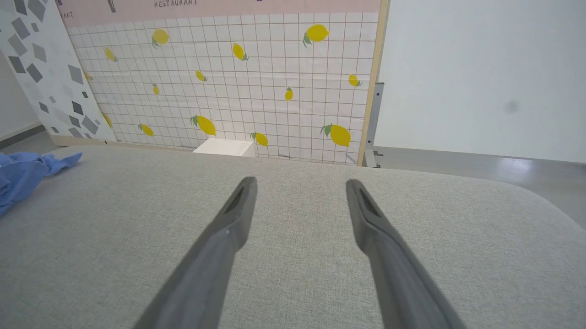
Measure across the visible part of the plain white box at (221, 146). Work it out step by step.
Physical size ≈ 24.1 cm
Edges: (200, 145), (254, 149)
Size in pixels = sqrt((254 - 200)^2 + (149 - 145)^2) = 54 px
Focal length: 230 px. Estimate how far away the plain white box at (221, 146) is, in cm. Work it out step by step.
Depth = focal length * physical size / size in pixels = 230 * 24.1 / 54 = 102.6 cm
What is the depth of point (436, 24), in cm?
79.2
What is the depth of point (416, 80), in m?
0.902
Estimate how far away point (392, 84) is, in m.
0.929
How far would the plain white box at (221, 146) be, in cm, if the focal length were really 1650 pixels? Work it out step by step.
Depth = focal length * physical size / size in pixels = 1650 * 24.1 / 54 = 736.4 cm
